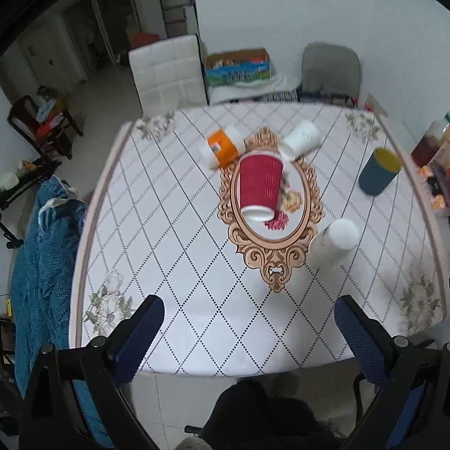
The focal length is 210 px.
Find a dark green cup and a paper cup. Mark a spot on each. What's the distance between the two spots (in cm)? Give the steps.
Dark green cup: at (382, 168), depth ≈ 33.7 cm
Paper cup: at (259, 171), depth ≈ 36.2 cm
Offset across the image ≈ 24.0 cm
Depth offset = 36.2 − 33.7 = 2.5 cm
Total distance = √(offset across the image² + depth offset²) = √(24.0² + 2.5²) = 24.1 cm
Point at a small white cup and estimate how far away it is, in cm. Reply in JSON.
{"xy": [305, 136], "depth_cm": 41.5}
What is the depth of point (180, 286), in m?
0.362
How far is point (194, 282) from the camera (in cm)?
36.4
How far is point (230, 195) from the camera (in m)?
0.426
